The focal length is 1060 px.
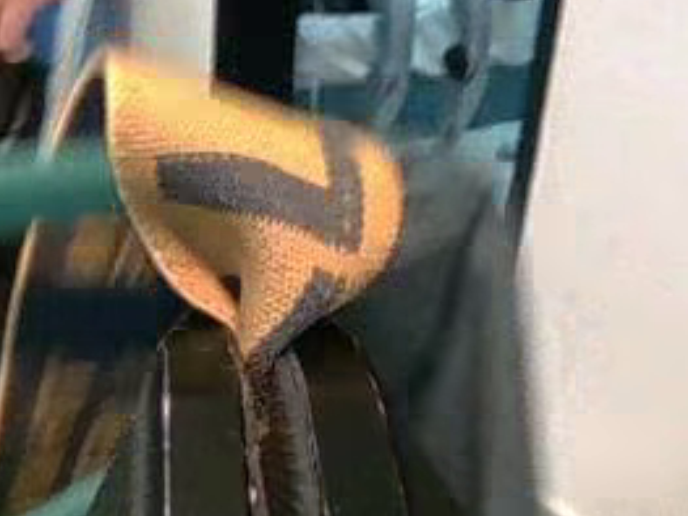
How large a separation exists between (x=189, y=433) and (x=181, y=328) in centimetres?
1.1

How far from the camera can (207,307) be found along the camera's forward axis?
92 mm

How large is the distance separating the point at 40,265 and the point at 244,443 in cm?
4.6

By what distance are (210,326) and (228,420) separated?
0.42 inches

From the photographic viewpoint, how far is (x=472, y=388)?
0.355ft

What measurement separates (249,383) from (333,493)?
13 mm

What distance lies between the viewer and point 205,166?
92mm

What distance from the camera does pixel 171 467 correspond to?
77 mm

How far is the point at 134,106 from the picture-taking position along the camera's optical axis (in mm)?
90

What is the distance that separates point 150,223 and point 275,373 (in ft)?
0.06

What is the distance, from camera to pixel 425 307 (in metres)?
0.11

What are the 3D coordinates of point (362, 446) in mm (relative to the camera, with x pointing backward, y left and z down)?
(-82, -1, 14)

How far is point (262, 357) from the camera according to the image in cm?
9.0

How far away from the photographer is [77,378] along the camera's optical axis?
0.12 meters

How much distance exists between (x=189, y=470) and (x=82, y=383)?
4.8 cm

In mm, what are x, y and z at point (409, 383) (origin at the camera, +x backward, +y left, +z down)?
(-110, -6, 12)

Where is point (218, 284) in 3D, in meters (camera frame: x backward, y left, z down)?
(-0.096, 0.011, 0.002)

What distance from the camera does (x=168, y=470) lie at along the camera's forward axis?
77mm
